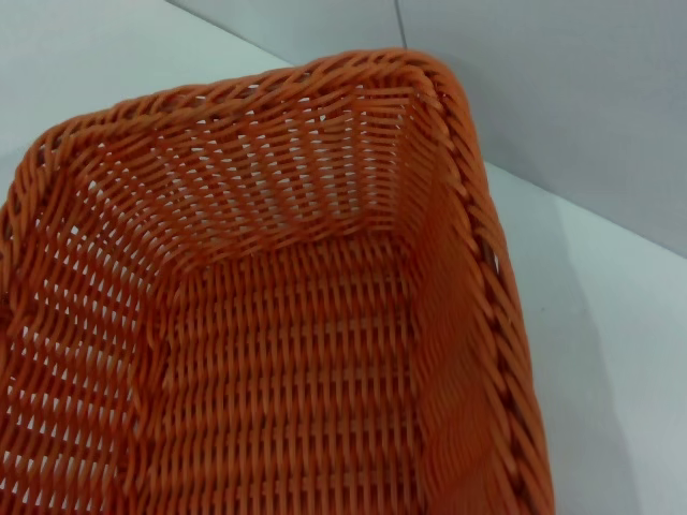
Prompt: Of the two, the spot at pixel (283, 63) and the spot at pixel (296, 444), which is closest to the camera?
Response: The spot at pixel (296, 444)

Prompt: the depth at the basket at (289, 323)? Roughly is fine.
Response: 13 inches

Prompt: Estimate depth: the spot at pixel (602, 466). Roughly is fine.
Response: 10 inches

